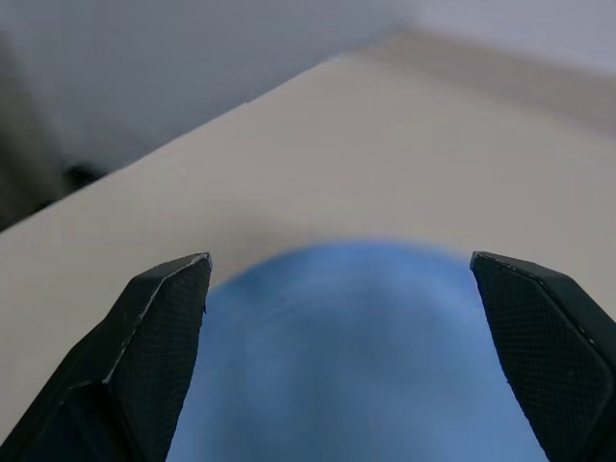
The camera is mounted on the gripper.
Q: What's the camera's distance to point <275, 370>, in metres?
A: around 0.140 m
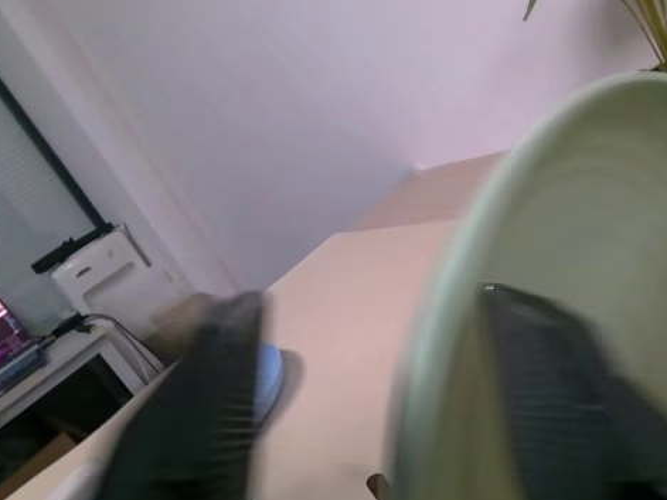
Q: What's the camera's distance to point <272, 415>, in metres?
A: around 0.497 m
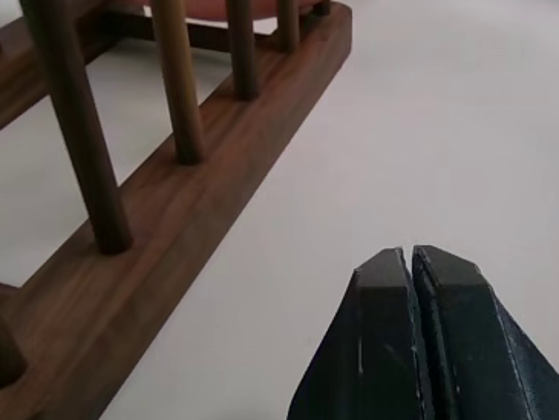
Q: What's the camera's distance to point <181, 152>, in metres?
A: around 0.173 m
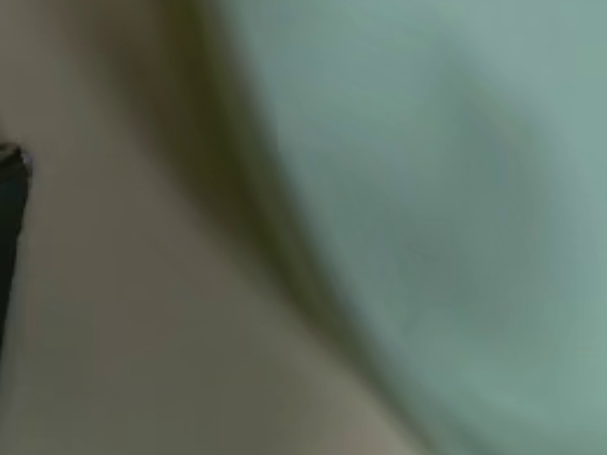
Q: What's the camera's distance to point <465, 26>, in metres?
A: around 0.148 m
